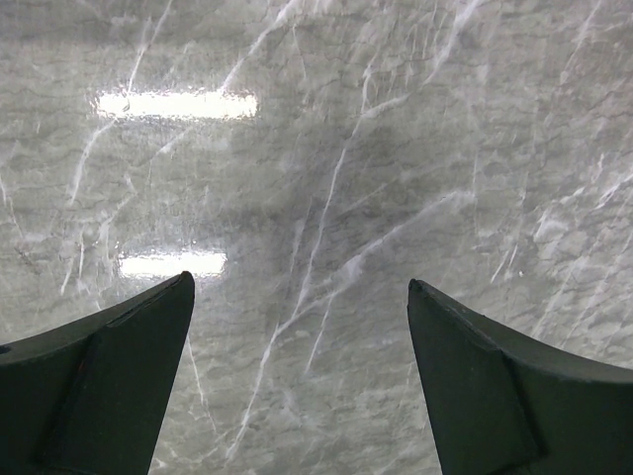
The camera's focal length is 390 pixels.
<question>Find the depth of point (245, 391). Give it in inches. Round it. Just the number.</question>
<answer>10</answer>
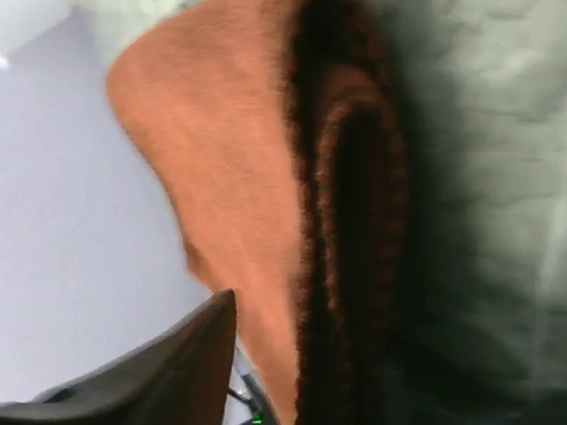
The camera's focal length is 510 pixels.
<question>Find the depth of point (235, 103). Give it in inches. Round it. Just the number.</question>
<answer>5</answer>
